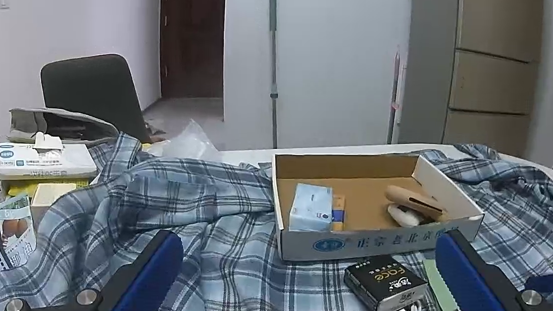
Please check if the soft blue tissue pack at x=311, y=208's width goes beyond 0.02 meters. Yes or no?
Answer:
Yes.
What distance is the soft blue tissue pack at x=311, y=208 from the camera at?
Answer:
0.306 meters.
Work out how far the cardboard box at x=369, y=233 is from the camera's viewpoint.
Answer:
0.288 meters.
